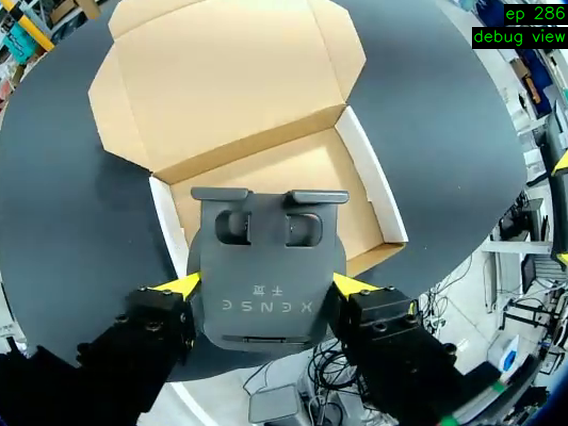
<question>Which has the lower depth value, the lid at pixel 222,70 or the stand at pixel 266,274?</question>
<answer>the stand</answer>
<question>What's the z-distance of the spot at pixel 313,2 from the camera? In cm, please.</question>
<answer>14.1 cm</answer>
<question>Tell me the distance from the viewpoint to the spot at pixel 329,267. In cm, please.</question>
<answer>9.9 cm</answer>
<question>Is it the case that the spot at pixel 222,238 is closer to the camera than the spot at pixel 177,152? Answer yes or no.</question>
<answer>yes</answer>
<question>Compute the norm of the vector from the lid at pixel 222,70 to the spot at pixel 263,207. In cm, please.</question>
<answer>13.2 cm</answer>
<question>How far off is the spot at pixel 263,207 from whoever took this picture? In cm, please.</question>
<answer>9.5 cm</answer>
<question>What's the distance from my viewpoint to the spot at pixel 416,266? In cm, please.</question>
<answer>22.7 cm</answer>
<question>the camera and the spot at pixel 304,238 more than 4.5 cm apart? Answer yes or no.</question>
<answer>yes</answer>
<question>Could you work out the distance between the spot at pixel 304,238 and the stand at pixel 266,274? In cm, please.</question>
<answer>2.3 cm</answer>
